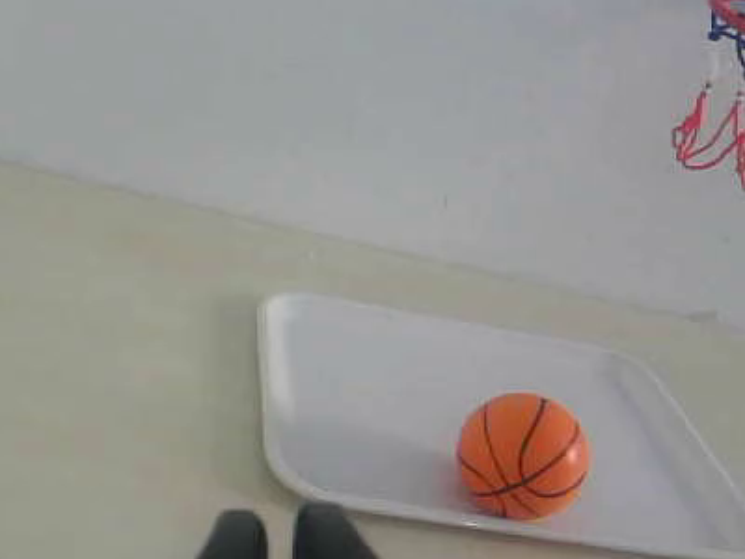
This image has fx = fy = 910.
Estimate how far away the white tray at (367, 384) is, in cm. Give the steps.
Real size ~ 26.2 cm
Opposite edges: (260, 390), (722, 467)
Apparent size = sqrt((722 - 260)**2 + (467 - 390)**2) = 468 px
Depth = focal length * real size / apparent size = 910 * 26.2 / 468 = 50.9 cm
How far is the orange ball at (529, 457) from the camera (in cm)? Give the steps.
Real size ~ 5.9 cm
Opposite edges: (457, 457), (589, 457)
Apparent size = 589 - 457 = 132 px
Depth = focal length * real size / apparent size = 910 * 5.9 / 132 = 40.7 cm
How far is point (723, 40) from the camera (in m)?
0.586
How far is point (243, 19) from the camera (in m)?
0.600
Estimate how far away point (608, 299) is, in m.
0.702
